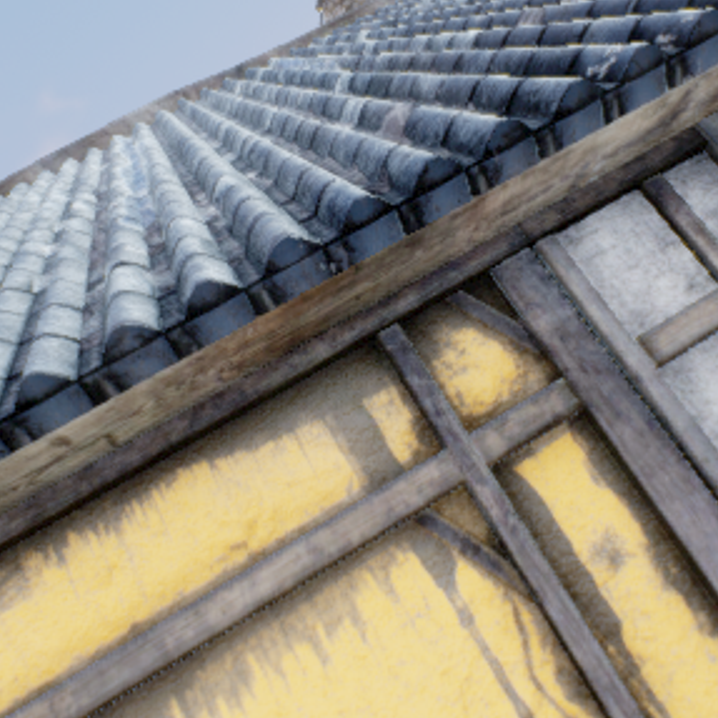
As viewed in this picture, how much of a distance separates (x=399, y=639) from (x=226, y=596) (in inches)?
17.0

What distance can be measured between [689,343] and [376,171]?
985 millimetres

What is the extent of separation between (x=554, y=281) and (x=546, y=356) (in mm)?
229

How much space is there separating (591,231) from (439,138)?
0.64 m

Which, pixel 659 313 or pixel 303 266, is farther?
pixel 659 313

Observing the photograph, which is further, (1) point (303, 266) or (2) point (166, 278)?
(2) point (166, 278)

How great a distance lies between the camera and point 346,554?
6.96 feet

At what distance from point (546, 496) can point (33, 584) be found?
1326 mm

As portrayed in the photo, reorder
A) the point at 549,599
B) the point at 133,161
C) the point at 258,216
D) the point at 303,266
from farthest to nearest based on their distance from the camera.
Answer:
the point at 133,161, the point at 549,599, the point at 258,216, the point at 303,266

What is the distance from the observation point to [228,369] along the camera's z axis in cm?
197

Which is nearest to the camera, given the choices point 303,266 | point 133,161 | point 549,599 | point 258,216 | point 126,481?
point 303,266

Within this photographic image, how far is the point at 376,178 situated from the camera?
1945mm

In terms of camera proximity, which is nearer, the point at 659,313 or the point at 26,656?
the point at 26,656

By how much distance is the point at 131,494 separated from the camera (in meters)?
2.21

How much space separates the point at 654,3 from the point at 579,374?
106 centimetres

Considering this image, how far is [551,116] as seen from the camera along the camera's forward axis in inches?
69.3

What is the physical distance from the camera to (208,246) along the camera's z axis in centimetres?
197

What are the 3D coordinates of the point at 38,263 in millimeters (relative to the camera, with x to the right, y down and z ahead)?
(-1133, -350, 2799)

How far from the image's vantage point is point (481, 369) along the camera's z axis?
7.39ft

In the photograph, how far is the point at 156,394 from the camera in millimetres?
1859

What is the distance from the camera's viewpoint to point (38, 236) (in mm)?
3160

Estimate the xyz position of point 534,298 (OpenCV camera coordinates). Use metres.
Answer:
(0.49, -0.18, 2.26)

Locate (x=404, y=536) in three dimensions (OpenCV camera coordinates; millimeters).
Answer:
(112, 427, 2156)
